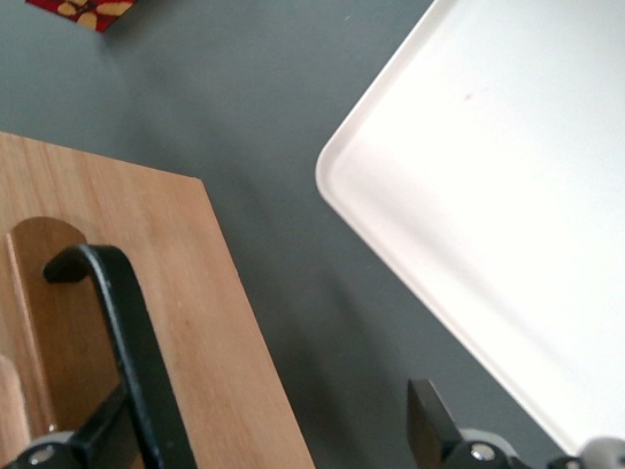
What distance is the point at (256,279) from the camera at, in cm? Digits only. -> 44.2
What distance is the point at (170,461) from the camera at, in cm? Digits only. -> 11.5
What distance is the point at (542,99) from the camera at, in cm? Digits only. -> 31.9
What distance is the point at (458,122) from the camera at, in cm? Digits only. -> 34.8
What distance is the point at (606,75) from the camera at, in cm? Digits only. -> 30.0
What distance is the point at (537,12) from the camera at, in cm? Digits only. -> 32.2
